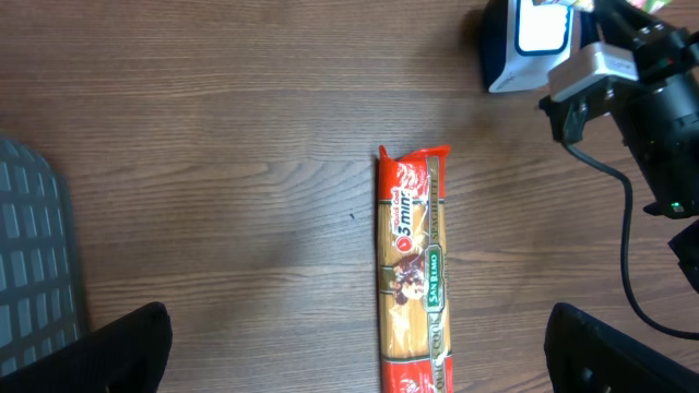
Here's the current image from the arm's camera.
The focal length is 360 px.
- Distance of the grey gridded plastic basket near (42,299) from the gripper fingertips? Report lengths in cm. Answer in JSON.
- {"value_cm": 32}
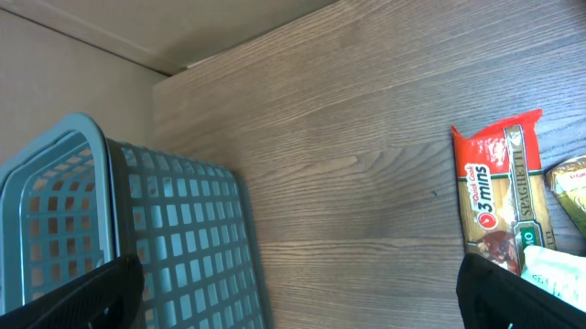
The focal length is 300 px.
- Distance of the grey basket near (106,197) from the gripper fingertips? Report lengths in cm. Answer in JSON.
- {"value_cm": 26}
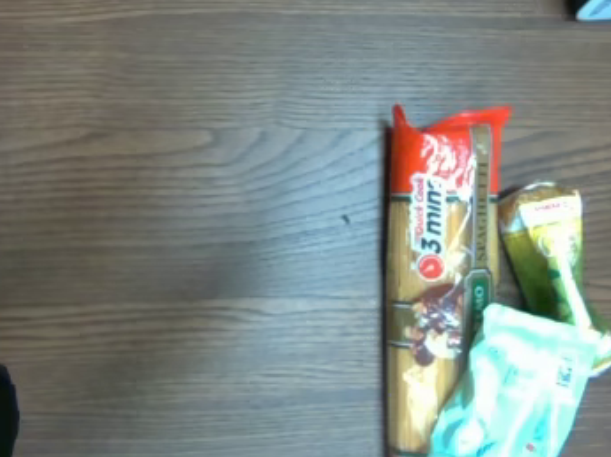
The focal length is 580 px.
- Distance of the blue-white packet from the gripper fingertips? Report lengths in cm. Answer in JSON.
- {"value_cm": 33}
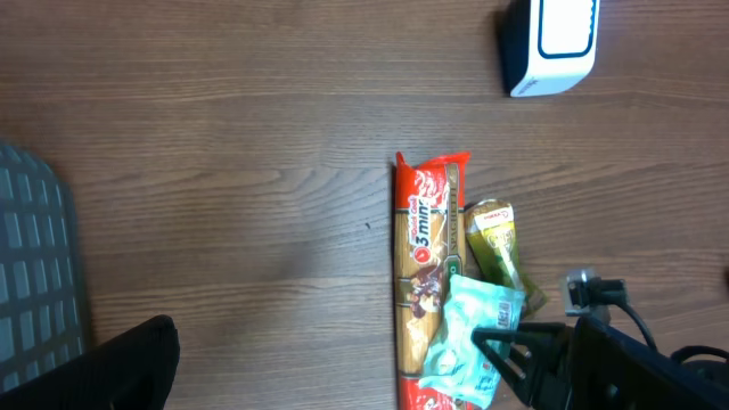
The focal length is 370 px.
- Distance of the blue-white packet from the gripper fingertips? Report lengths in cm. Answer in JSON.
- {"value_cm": 32}
